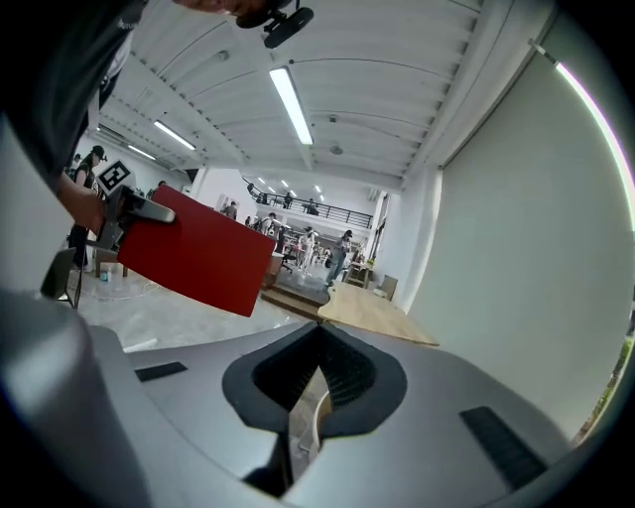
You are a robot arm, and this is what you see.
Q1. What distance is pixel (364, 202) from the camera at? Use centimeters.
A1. 470.1 cm

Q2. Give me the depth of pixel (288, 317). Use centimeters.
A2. 207.1 cm

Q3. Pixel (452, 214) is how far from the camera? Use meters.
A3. 1.183 m

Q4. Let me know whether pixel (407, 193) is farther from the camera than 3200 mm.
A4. no

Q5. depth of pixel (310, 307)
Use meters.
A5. 2.494 m

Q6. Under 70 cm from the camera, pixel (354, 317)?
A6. no

